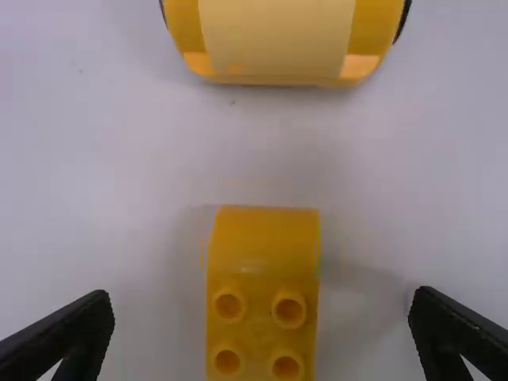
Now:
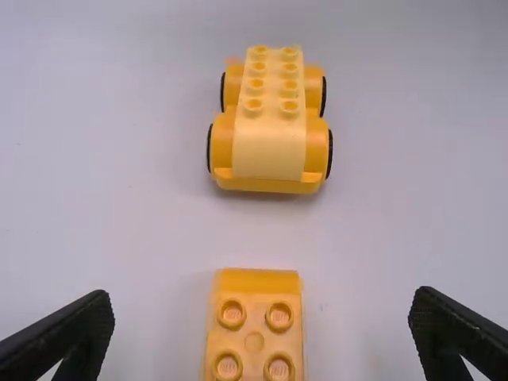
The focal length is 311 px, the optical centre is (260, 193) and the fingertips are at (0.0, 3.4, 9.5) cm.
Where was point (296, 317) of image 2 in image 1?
[306, 310]
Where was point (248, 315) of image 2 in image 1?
[250, 304]
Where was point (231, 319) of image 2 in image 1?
[231, 307]
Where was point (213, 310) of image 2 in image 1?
[210, 293]
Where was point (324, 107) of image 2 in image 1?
out of view
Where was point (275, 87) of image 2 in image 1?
out of view
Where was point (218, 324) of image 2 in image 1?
[218, 311]
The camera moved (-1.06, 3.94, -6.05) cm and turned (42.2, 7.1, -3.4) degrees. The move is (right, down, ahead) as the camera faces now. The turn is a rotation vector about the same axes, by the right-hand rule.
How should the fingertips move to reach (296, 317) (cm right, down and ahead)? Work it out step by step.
In image 1: (306, 310)
Lens distortion: small
Without the rotation = (306, 310) rotated by (-42.2, -7.1, 3.4) degrees = (266, 796)
Disparity in y = 796 − 317 = 479 px
Pixels from centre = 796 − 193 = 603 px
Depth = (focal length × move down − pixels from centre × move ahead) / disparity = (311 × 3.94 − 603 × (-6.05)) / 479 = (1225.34 − (-3648.15)) / 479 = 4873.49 / 479 = 10.2 cm
Right of the camera = (x − centre x) × depth / focal length = (296 − 260) × 10.2 / 311 = 1.2 cm
Down from the camera = (y − centre y) × depth / focal length = (317 − 193) × 10.2 / 311 = 4.1 cm
Offset = (right, down, depth) − fingertips = (1.2, 4.1, 10.2) − (0.0, 3.4, 9.5) = (1.2, 0.7, 0.7) cm
Would the fingertips close on that exact spot? yes
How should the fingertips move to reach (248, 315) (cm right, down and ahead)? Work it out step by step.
In image 1: (250, 304)
Lens distortion: small
Without the rotation = (250, 304) rotated by (-42.2, -7.1, 3.4) degrees = (153, 780)
Disparity in y = 780 − 315 = 465 px
Pixels from centre = 780 − 193 = 587 px
Depth = (focal length × move down − pixels from centre × move ahead) / disparity = (311 × 3.94 − 587 × (-6.05)) / 465 = (1225.34 − (-3551.35)) / 465 = 4776.69 / 465 = 10.3 cm
Right of the camera = (x − centre x) × depth / focal length = (248 − 260) × 10.3 / 311 = -0.4 cm
Down from the camera = (y − centre y) × depth / focal length = (315 − 193) × 10.3 / 311 = 4.0 cm
Offset = (right, down, depth) − fingertips = (-0.4, 4.0, 10.3) − (0.0, 3.4, 9.5) = (-0.4, 0.6, 0.8) cm
Would the fingertips close on that exact spot? yes
